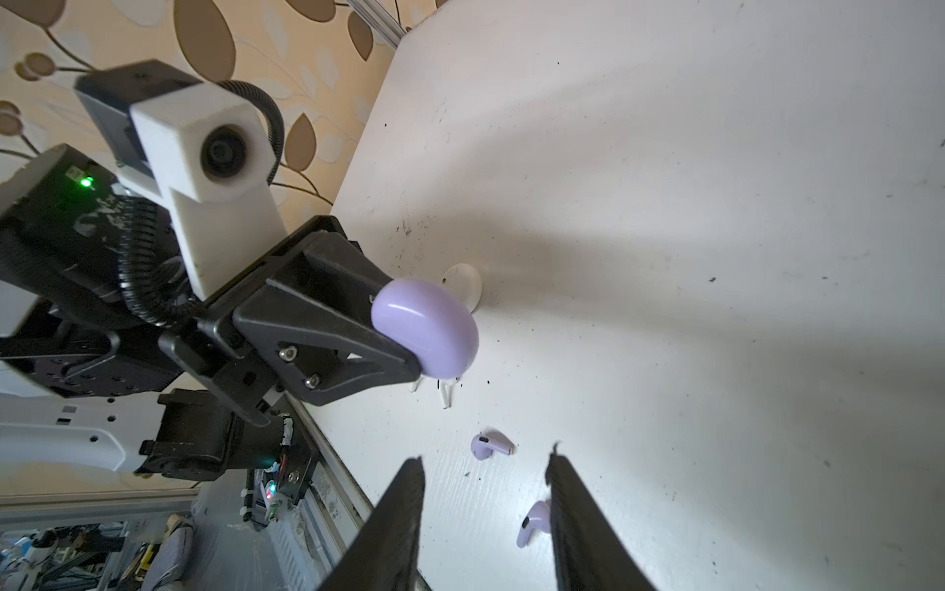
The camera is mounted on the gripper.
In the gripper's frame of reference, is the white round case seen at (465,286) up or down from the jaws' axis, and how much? 0.046 meters down
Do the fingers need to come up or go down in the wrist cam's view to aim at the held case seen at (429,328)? Up
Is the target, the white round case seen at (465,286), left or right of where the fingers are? Left
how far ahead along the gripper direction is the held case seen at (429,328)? 0.047 meters
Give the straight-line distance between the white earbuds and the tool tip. 0.200 meters
